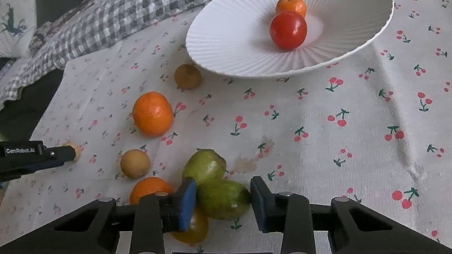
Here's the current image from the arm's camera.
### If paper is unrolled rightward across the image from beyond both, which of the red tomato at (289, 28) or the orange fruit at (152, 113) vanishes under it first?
the orange fruit

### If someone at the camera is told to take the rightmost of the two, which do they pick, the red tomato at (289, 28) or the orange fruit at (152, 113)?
the red tomato

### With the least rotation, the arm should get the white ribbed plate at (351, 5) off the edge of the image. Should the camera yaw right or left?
left

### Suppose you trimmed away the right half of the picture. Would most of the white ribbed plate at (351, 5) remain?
no

